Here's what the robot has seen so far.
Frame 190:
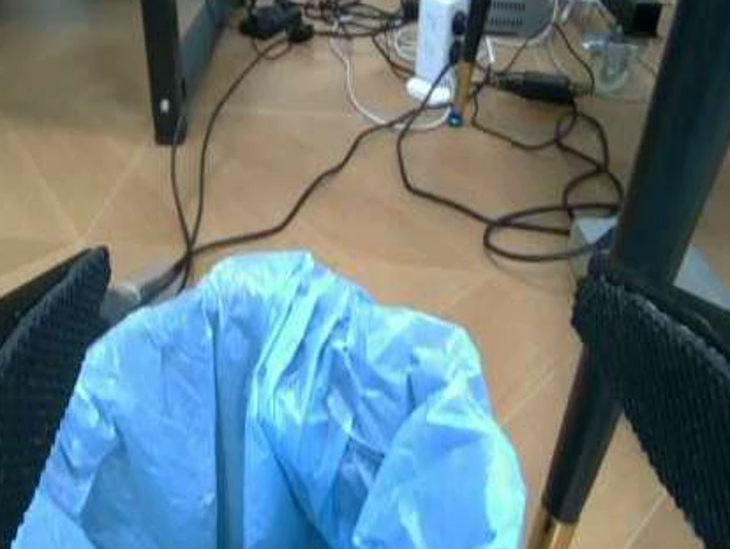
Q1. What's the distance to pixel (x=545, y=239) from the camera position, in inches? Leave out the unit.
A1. 33.7

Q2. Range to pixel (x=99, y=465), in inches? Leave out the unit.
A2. 11.1

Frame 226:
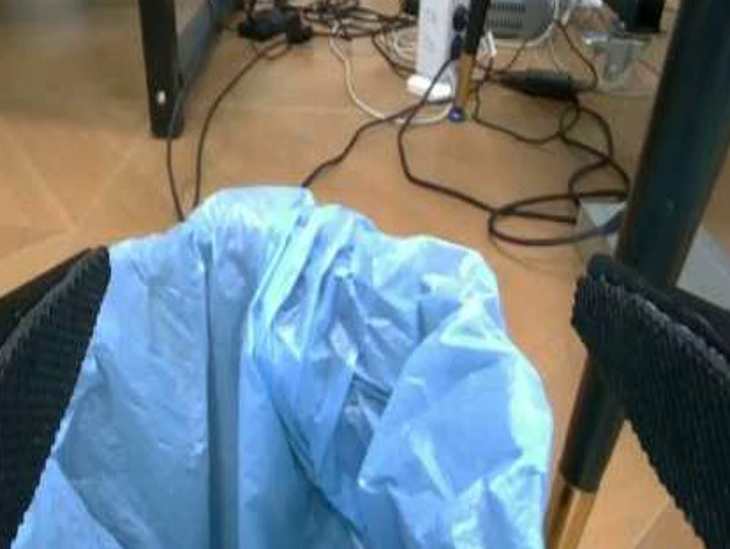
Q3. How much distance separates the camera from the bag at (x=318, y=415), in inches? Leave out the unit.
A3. 11.3

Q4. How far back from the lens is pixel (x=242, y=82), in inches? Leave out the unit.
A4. 46.8

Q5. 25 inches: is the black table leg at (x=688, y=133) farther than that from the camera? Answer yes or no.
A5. no

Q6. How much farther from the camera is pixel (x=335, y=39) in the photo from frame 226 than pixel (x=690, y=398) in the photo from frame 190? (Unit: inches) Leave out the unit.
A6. 51.6

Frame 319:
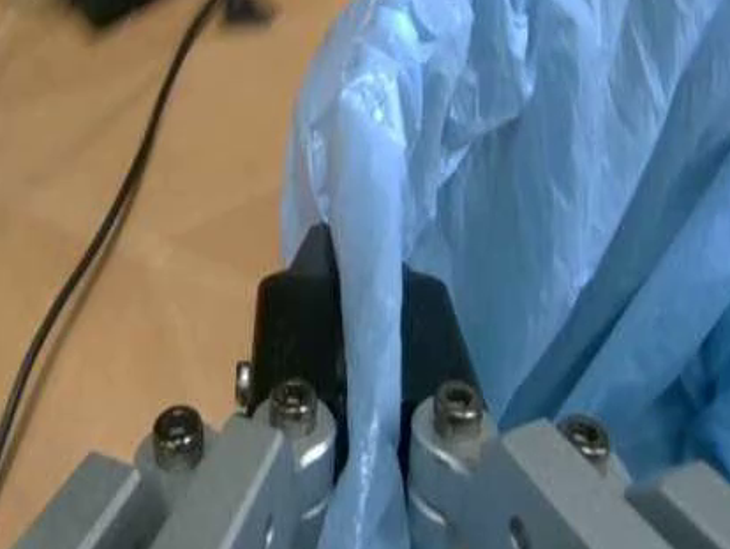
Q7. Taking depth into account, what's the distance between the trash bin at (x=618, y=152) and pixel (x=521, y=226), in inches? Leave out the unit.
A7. 1.1

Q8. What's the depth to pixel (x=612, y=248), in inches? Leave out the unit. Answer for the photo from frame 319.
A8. 6.5

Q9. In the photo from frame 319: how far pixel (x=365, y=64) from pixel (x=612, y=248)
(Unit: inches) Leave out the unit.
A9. 3.7

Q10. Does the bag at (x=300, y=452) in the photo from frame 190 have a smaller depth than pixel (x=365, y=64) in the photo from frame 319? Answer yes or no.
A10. no

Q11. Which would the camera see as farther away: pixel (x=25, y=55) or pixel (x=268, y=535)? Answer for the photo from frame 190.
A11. pixel (x=25, y=55)

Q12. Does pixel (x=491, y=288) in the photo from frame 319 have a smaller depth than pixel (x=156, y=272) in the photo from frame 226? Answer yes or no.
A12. yes

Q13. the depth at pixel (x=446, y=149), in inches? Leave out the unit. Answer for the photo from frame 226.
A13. 39.4

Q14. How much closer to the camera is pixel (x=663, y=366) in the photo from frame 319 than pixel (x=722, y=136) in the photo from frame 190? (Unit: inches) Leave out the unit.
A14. 6.1

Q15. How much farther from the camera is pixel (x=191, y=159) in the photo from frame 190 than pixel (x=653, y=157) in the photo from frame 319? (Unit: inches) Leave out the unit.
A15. 32.2

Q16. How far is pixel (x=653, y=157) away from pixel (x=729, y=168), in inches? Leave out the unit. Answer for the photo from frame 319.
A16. 0.7

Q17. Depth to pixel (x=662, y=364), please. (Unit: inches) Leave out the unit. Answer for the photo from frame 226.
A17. 3.9

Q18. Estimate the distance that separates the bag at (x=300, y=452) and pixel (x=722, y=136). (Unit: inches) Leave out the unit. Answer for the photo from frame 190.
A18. 10.1

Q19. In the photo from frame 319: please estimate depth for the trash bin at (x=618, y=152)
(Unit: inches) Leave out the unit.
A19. 5.9

